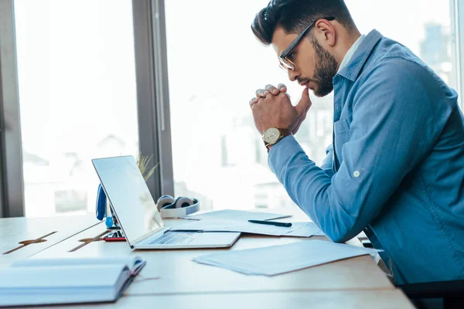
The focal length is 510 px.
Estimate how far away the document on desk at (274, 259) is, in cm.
107.3
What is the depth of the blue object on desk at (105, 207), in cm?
170.1
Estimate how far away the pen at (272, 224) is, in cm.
156.1
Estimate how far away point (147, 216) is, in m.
1.365
